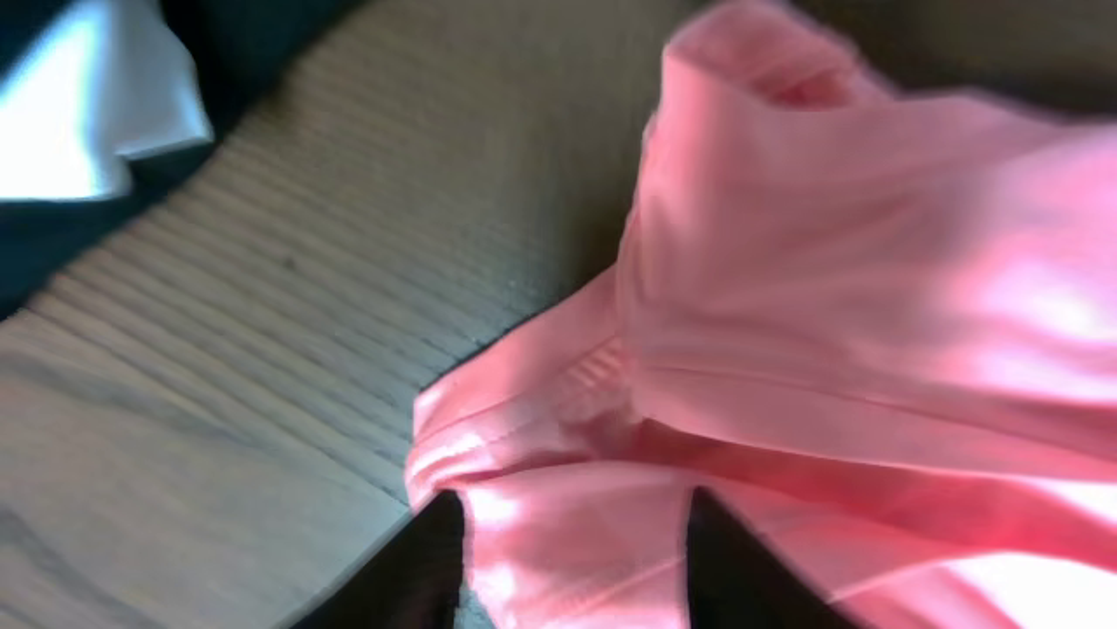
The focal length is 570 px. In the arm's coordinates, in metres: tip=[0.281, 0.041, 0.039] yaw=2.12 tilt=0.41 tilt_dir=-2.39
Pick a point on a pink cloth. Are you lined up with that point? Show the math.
Pink cloth: pixel (831, 355)
Going straight down, the gripper lands at: (575, 442)
Offset right in the picture: about 0.059 m
Offset up in the picture: about 0.024 m
Picture right, in the arm's axes = (cos(yaw), sin(yaw)) = (cos(2.12), sin(2.12)) = (-0.522, 0.853)
Picture up, in the arm's axes = (-sin(yaw), cos(yaw)) = (-0.853, -0.522)
Move = offset right * picture right + offset up * picture up = 0.059 * (-0.522, 0.853) + 0.024 * (-0.853, -0.522) = (-0.051, 0.038) m
New position = tip + move = (0.281, 0.041) + (-0.051, 0.038) = (0.230, 0.079) m
Distance to move = sqrt((-0.051)^2 + 0.038^2) = 0.064 m
Lined up (within 0.02 m)? 0.064 >= 0.02, so no
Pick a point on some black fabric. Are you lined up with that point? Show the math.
Black fabric: pixel (246, 35)
Going straight down, the gripper lands at: (575, 442)
Offset right in the picture: about -0.074 m
Offset up in the picture: about 0.094 m
Picture right, in the arm's axes = (cos(yaw), sin(yaw)) = (cos(2.12), sin(2.12)) = (-0.522, 0.853)
Picture up, in the arm's axes = (-sin(yaw), cos(yaw)) = (-0.853, -0.522)
Move = offset right * picture right + offset up * picture up = -0.074 * (-0.522, 0.853) + 0.094 * (-0.853, -0.522) = (-0.042, -0.112) m
New position = tip + move = (0.281, 0.041) + (-0.042, -0.112) = (0.239, -0.071) m
Distance to move = sqrt((-0.042)^2 + (-0.112)^2) = 0.120 m
Lined up (within 0.02 m)? 0.120 >= 0.02, so no
